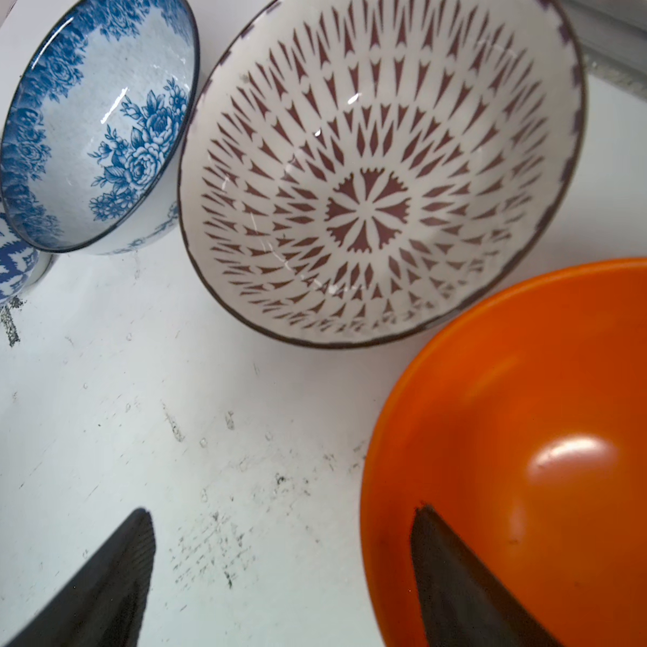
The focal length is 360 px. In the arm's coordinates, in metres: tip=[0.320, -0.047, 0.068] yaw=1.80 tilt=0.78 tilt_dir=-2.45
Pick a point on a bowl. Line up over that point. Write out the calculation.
Bowl: pixel (589, 423)
Where the gripper would land: (338, 481)
Offset right in the picture: about 0.080 m
Offset up in the picture: about 0.022 m
Picture right, in the arm's axes = (cos(yaw), sin(yaw)) = (cos(1.80), sin(1.80)) = (-0.227, 0.974)
Picture up, in the arm's axes = (-sin(yaw), cos(yaw)) = (-0.974, -0.227)
Move = offset right * picture right + offset up * picture up = 0.080 * (-0.227, 0.974) + 0.022 * (-0.974, -0.227) = (-0.040, 0.073) m
New position = tip + move = (0.320, -0.047) + (-0.040, 0.073) = (0.280, 0.026) m
Length of the move = sqrt((-0.040)^2 + 0.073^2) = 0.083 m
Lined up to begin with (within 0.02 m)? 0.083 >= 0.02, so no
